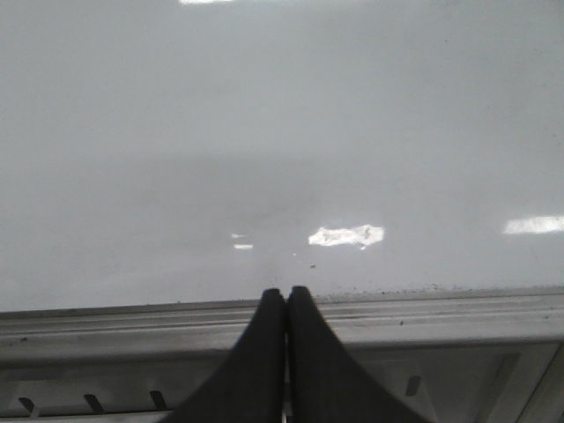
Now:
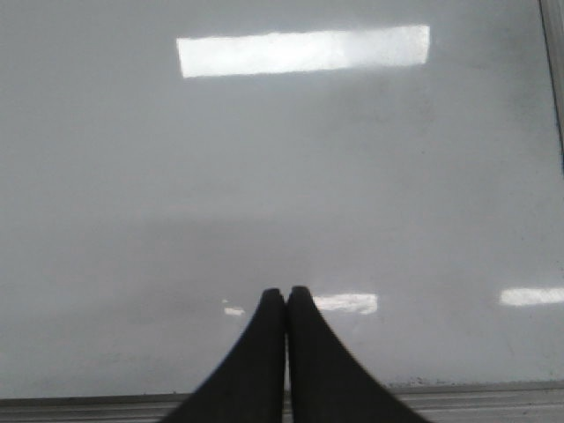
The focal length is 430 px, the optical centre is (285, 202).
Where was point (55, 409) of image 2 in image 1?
[56, 320]
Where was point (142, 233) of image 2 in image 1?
[134, 138]
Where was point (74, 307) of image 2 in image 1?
[67, 218]
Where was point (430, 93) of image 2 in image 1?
out of view
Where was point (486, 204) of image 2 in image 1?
[514, 98]
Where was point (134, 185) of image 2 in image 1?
[121, 85]
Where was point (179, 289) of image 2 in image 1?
[177, 198]
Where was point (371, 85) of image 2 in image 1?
out of view
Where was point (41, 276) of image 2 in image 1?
[30, 186]
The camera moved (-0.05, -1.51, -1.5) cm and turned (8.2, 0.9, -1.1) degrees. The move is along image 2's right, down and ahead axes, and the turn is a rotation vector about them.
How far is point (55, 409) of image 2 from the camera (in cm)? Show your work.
In image 1: (56, 320)
Lens distortion: small
Without the rotation = (56, 320) rotated by (-8.2, -0.9, 1.1) degrees = (32, 386)
Parallax in x = 32 − 55 = -23 px
Pixels from centre = 32 − 285 = -253 px
Depth = (focal length × move right − pixels from centre × move ahead) / parallax = (430 × (-0.05) − (-253) × (-1.5)) / (-23) = (-21.5 − 379.5) / (-23) = -401 / (-23) = 17.4 cm
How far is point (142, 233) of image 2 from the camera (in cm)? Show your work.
In image 1: (134, 138)
Lens distortion: small
Without the rotation = (134, 138) rotated by (-8.2, -0.9, 1.1) degrees = (129, 197)
Parallax in y = 197 − 233 = -36 px
Pixels from centre = 197 − 202 = -5 px
Depth = (focal length × move down − pixels from centre × move ahead) / parallax = (430 × (-1.51) − (-5) × (-1.5)) / (-36) = (-649.3 − 7.5) / (-36) = -656.8 / (-36) = 18.2 cm
